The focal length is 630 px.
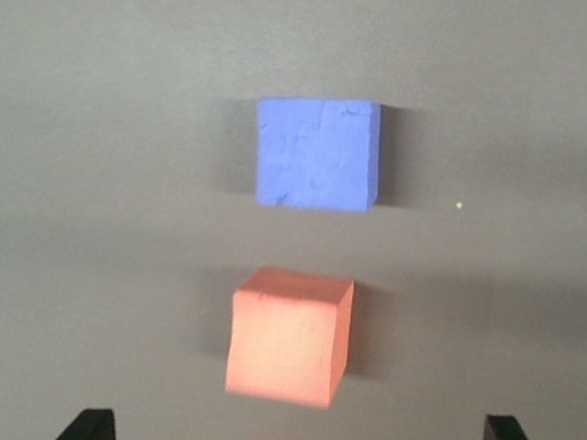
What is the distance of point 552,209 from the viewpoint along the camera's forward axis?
364mm

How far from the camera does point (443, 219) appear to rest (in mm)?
380

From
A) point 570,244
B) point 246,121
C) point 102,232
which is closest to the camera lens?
point 570,244

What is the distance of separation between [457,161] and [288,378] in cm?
16.3

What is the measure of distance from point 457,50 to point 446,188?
8.3cm

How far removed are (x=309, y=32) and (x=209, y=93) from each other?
0.074 meters

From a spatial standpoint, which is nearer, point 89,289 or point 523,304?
point 523,304

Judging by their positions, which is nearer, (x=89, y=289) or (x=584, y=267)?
(x=584, y=267)

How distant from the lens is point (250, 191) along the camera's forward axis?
0.406 m

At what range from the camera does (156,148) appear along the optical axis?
41.5cm

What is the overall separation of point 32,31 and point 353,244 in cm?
25.3

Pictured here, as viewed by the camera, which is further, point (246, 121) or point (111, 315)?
point (111, 315)

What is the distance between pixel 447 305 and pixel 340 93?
14.9cm

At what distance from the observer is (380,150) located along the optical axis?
1.251 ft

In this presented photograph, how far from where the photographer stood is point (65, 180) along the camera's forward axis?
17.08 inches

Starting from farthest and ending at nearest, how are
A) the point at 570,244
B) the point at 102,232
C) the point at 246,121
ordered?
the point at 102,232 > the point at 246,121 > the point at 570,244

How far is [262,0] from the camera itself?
1.254 feet

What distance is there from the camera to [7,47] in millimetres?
427

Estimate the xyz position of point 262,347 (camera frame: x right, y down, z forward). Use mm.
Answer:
(-17, 73, 359)

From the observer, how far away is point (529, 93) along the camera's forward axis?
0.356 m

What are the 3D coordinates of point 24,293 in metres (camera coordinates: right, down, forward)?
(-0.190, 0.052, 0.456)

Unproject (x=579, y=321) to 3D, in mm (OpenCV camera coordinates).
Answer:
(176, 63, 372)

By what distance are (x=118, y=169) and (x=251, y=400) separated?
18.1 centimetres
